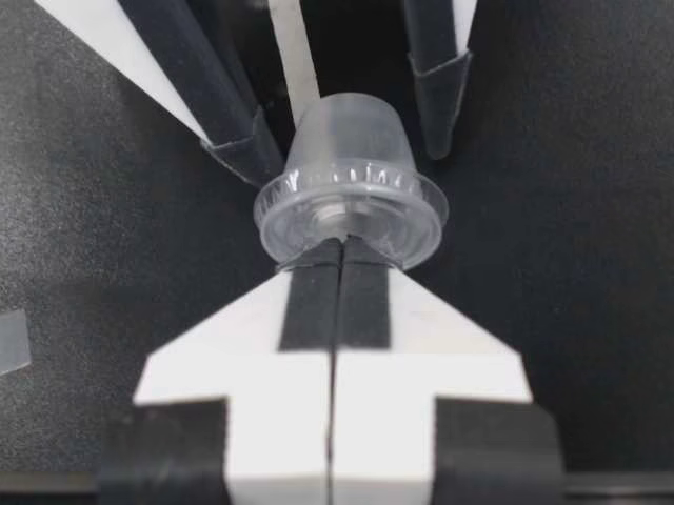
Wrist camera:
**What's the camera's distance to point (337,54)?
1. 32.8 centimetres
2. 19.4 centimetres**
2

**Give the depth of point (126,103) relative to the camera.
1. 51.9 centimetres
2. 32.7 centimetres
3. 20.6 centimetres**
3

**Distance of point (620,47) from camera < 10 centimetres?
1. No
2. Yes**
1

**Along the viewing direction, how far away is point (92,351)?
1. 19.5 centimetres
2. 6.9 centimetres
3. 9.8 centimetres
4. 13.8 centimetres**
1

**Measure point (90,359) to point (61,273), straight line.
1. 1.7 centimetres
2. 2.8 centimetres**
2

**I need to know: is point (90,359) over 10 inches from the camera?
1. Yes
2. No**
2

